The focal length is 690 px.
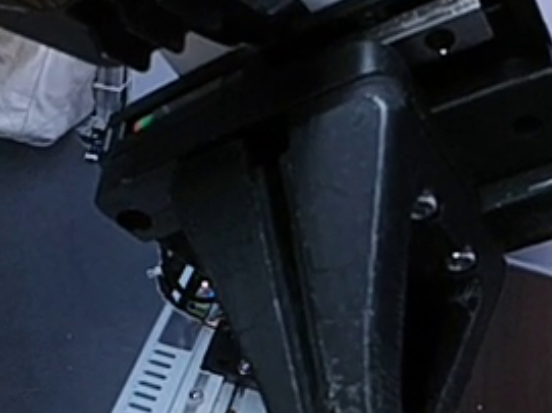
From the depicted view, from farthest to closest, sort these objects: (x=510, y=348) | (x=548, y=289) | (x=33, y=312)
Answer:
1. (x=548, y=289)
2. (x=510, y=348)
3. (x=33, y=312)

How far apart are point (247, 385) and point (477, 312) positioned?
0.412m

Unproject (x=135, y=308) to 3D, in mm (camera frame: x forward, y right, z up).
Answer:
(576, -120, -85)

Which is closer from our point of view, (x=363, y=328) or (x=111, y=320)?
(x=363, y=328)

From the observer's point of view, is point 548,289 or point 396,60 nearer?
point 396,60

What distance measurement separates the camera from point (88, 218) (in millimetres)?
649

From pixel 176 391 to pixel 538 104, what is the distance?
43.9 cm

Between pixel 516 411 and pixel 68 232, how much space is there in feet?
1.418

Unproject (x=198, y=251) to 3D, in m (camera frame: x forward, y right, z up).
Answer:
(0.128, -0.014, -0.008)

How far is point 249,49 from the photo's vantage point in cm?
13.9

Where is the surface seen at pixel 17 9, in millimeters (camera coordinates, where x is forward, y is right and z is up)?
(90, -37, 27)

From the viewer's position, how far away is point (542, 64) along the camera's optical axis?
0.401 feet

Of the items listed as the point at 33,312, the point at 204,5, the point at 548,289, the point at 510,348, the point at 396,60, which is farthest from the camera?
the point at 548,289

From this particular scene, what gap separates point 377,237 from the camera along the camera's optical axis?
0.108m

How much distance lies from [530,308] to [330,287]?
596 mm

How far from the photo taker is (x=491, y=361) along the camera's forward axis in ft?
1.923

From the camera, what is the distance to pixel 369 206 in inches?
4.31

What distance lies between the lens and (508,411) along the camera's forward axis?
21.38 inches

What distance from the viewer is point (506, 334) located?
614mm

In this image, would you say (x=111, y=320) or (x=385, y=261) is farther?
(x=111, y=320)

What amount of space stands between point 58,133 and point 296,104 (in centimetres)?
63.7

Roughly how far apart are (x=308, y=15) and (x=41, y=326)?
0.474m

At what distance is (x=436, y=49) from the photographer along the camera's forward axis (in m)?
0.126
